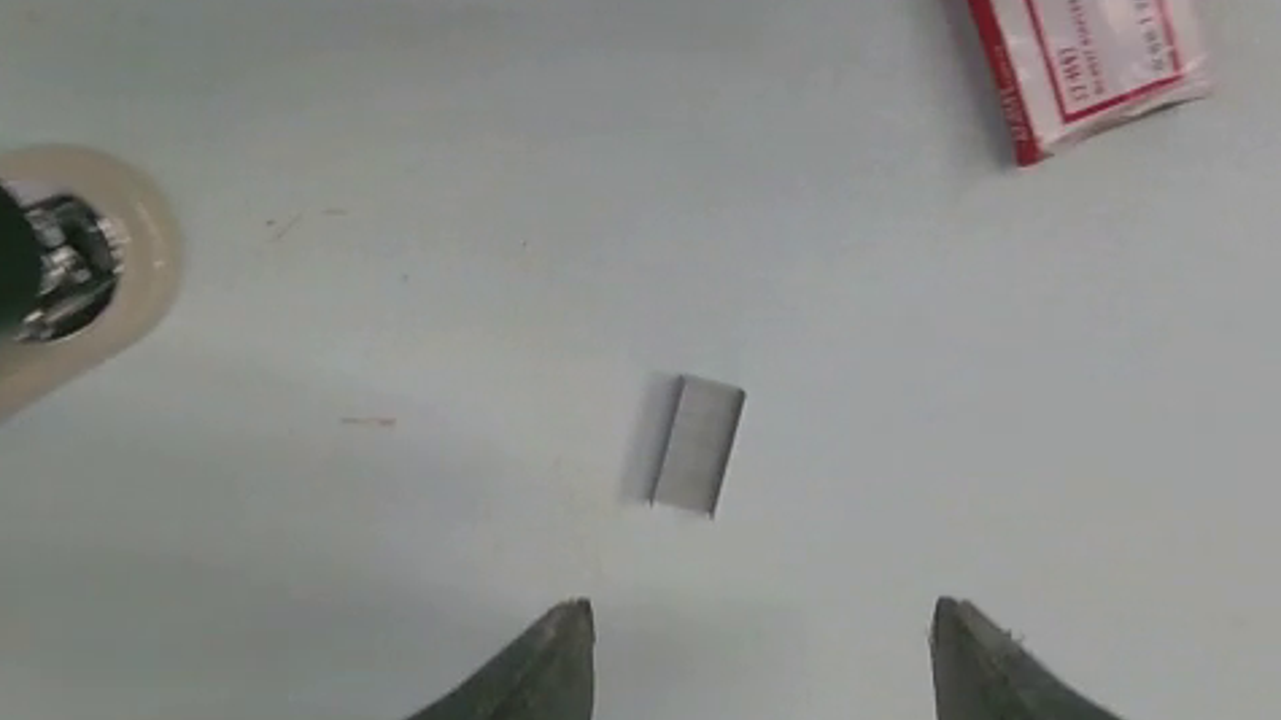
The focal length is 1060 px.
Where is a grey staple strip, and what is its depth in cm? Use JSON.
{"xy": [705, 408], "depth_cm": 20.0}
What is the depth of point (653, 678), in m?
0.210
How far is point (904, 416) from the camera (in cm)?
20.7
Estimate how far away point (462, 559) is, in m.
0.198
